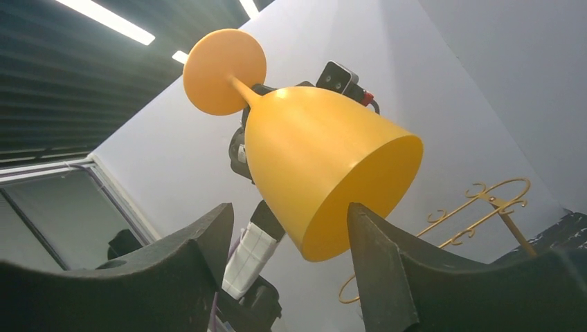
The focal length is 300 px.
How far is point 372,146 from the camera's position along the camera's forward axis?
125 millimetres

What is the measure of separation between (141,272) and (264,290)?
1.734ft

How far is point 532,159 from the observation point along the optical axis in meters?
0.802

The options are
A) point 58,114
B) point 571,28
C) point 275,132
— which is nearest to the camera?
point 275,132

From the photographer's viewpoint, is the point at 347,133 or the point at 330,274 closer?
the point at 347,133

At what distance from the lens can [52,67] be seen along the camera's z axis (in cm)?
223.1

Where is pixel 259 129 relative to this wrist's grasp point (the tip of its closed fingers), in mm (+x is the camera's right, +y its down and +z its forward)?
(-11, -39, 15)

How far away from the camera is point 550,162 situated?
746mm

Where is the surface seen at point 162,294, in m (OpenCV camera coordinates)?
(-0.030, 0.028, 0.067)

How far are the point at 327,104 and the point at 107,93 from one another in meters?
3.383

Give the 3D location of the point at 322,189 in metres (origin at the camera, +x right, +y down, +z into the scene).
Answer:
(0.012, 0.009, 0.124)

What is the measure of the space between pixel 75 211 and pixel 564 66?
3.760 m

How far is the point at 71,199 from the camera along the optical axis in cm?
309.9

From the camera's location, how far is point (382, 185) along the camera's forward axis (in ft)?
0.490

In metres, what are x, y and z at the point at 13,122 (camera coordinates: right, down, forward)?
(-2.299, -0.386, 2.434)

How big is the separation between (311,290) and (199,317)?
3.021ft

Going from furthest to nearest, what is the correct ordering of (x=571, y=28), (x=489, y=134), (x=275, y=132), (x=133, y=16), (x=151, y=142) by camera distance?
(x=133, y=16)
(x=151, y=142)
(x=489, y=134)
(x=571, y=28)
(x=275, y=132)

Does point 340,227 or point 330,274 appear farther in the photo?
point 330,274

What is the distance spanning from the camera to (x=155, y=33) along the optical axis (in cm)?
262.5

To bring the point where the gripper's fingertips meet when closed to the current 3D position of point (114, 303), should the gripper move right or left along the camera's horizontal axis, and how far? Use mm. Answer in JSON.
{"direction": "left", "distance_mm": 23}

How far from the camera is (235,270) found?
0.510 m

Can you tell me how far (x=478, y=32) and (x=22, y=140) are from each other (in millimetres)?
3487

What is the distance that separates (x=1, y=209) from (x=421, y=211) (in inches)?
139.05

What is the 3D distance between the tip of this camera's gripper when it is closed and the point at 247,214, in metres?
0.778

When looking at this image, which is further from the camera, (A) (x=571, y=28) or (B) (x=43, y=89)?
(B) (x=43, y=89)

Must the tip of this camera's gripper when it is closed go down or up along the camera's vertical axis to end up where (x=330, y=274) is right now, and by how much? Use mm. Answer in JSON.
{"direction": "down", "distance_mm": 311}

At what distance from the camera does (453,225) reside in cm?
86.6
